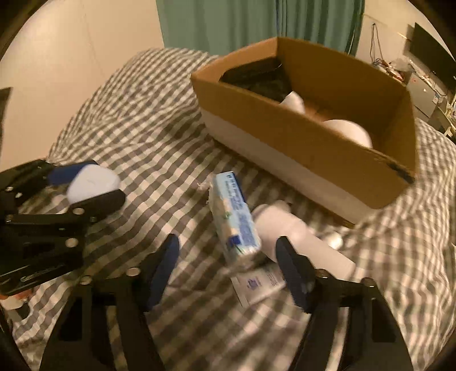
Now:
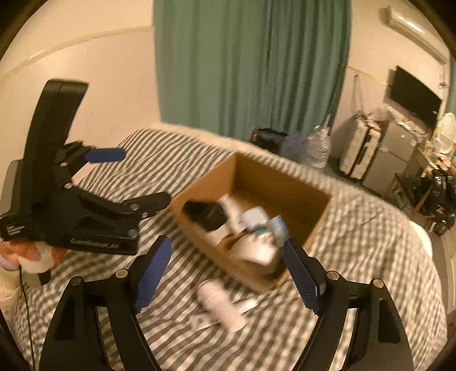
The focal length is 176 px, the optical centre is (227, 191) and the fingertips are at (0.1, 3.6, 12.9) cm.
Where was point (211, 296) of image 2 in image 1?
[288, 227]
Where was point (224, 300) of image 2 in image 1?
[307, 233]
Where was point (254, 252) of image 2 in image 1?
[350, 133]
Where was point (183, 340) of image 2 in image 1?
[226, 331]
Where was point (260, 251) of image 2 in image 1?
[355, 134]
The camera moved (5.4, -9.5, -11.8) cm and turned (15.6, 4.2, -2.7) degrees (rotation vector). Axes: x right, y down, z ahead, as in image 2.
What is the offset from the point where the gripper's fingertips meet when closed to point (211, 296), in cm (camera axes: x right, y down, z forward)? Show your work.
Match in image 1: (288, 227)
Lens distortion: large, but it has little effect on this depth
Corrected for the turn = (288, 227) rotated by (-15.6, -4.2, 2.7) degrees = (276, 283)
Disparity in x = 276 - 211 = 65 px
Pixels from centre = 276 - 227 = 49 px
Depth = (focal length * move right - pixels from centre * move ahead) / disparity = (176 * 5.4 - 49 * (-11.8)) / 65 = (950.4 - (-578.2)) / 65 = 1528.6 / 65 = 23.5 cm
Right of the camera ~ -2.4 cm
Down from the camera ~ 16.1 cm
From the fingertips = (right, down, depth) - fingertips = (-2.4, 16.1, 23.5) - (0.1, 3.6, 12.9) = (-2.5, 12.5, 10.6) cm
Between the fingers? no
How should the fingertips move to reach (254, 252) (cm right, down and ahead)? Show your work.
Match in image 1: (350, 133)
Lens distortion: too large to triangulate
Depth by eye ~ 24.4 cm
Right of the camera ~ 3.9 cm
Down from the camera ~ 8.9 cm
From the fingertips = (right, down, depth) - fingertips = (3.9, 8.9, 24.4) - (0.1, 3.6, 12.9) = (3.8, 5.3, 11.5) cm
Between the fingers? no
